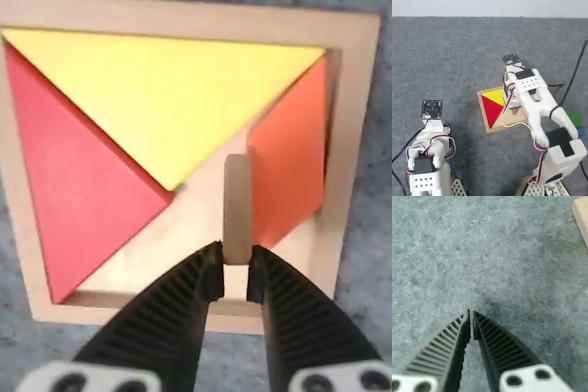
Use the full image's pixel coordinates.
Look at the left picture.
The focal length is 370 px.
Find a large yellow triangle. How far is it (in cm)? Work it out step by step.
Location: (163, 89)
Edge pixels: (154, 177), (163, 38)
Size in the image = sqrt((163 - 154)**2 + (177 - 38)**2) = 139 px
Physical size ~ 4.5 cm
Distance = focal length * physical size / size in the image = 370 * 4.5 / 139 = 12.0 cm
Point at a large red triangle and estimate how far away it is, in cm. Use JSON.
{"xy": [74, 180], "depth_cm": 13.1}
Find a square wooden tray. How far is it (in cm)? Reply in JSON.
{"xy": [351, 123], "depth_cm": 12.1}
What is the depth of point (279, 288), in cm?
10.2
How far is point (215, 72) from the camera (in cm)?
11.6
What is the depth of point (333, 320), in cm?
9.0
